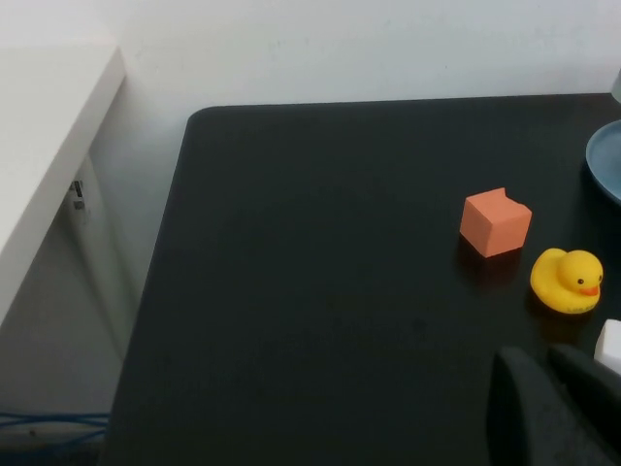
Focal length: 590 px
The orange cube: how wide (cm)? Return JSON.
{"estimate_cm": 6.1}
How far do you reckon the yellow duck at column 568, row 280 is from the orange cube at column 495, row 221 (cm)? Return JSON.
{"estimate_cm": 7.1}
